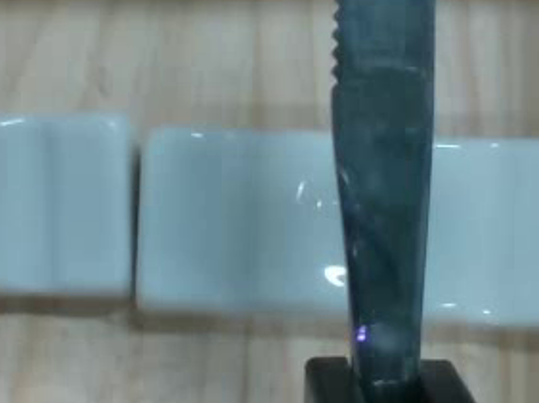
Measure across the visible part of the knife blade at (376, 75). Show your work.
Real size: about 1.4 cm
Opposite edges: (335, 75), (435, 76)
Size in the image = sqrt((435 - 335)^2 + (76 - 75)^2) = 100 px
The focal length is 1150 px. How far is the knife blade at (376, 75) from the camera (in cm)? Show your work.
Distance from the camera = focal length * real size / size in the image = 1150 * 1.4 / 100 = 16.1 cm
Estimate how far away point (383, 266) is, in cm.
17.2
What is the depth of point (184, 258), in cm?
28.5
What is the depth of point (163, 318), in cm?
29.7
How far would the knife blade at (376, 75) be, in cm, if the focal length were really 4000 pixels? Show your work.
Distance from the camera = focal length * real size / size in the image = 4000 * 1.4 / 100 = 56.0 cm
